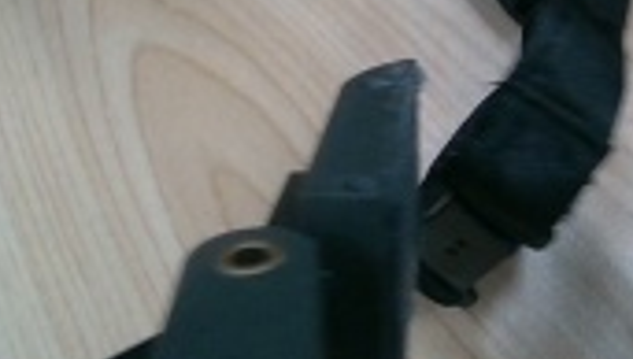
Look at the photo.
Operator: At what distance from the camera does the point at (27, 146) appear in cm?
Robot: approximately 16.6 cm
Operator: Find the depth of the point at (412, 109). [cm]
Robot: approximately 8.9 cm
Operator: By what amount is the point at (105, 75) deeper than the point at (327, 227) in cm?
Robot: approximately 9.8 cm
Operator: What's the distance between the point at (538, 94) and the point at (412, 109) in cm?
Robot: approximately 1.5 cm
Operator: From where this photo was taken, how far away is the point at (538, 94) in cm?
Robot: approximately 9.1 cm
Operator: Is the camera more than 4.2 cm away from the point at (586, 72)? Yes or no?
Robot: yes
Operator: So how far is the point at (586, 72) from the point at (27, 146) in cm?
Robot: approximately 11.3 cm
